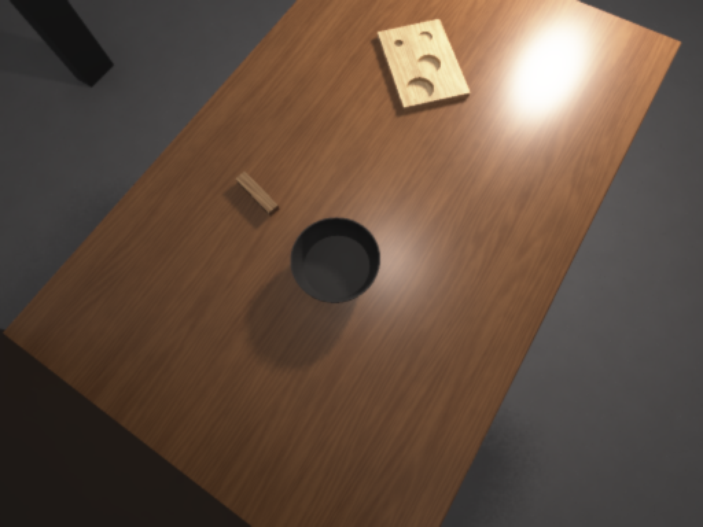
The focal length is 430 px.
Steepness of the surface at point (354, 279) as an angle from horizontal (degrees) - 1°
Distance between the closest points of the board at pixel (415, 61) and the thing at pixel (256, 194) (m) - 0.228 meters
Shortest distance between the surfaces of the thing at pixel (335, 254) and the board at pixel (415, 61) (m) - 0.201 meters
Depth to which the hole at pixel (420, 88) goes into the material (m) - 0.008 meters
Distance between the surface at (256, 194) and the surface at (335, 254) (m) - 0.135 meters
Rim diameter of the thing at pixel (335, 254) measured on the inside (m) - 0.103 meters
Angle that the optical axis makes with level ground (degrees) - 71°
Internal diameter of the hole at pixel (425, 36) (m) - 0.021 meters
